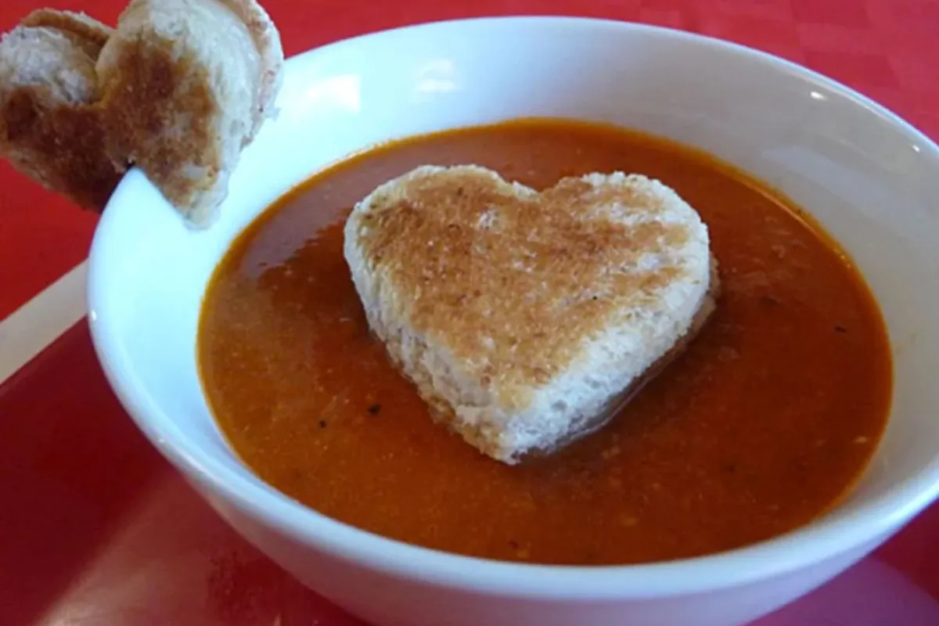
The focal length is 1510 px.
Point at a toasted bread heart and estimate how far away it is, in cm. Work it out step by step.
Location: (527, 296)
Edges: (356, 287), (710, 304)
Apparent size = √((710 - 356)² + (304 - 287)²) = 354 px
Physical size ≈ 6.3 cm
Depth = focal length · physical size / apparent size = 1510 · 6.3 / 354 = 26.9 cm
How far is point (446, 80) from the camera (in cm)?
33.4
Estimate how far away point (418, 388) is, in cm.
26.9
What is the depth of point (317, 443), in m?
0.261
